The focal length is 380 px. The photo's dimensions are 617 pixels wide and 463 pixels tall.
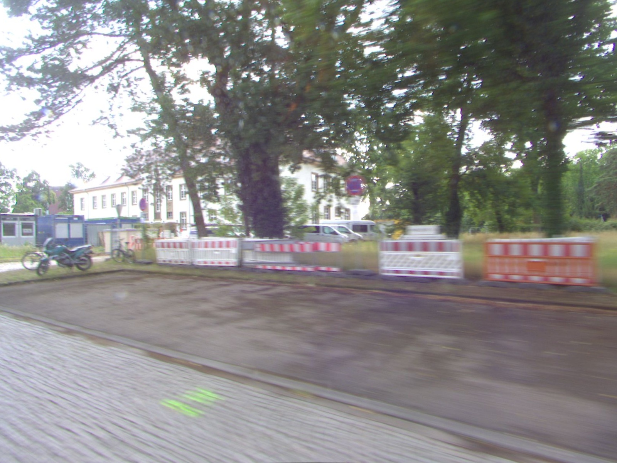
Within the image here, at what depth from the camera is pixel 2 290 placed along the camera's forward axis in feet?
36.3

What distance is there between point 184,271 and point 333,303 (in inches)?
304

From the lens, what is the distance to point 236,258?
14.1 meters

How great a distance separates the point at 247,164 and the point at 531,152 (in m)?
25.0

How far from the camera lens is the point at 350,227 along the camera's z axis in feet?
115

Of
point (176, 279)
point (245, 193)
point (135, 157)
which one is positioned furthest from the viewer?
point (135, 157)

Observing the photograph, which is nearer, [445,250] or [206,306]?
[206,306]

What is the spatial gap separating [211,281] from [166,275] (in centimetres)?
278

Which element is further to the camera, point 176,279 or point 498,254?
point 176,279

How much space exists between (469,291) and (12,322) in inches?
366

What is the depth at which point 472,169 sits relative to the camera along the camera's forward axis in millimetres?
33429

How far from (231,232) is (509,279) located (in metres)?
19.2

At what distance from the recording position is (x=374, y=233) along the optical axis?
34.9m

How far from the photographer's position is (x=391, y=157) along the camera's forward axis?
17885 millimetres

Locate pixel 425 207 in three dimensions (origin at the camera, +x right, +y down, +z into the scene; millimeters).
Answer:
(8936, -1776, 28924)

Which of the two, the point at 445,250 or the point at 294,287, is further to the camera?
the point at 294,287

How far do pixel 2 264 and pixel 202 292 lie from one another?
15.1m

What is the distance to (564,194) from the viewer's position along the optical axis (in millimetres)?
8661

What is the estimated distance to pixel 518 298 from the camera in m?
7.72

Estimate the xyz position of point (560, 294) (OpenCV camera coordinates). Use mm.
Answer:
(5283, 1277, 7872)

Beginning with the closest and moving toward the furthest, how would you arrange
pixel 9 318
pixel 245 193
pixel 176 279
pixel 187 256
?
pixel 9 318, pixel 176 279, pixel 187 256, pixel 245 193

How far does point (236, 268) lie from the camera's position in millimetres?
13927

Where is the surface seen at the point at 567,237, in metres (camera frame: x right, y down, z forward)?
(5.98, 0.13, 8.67)
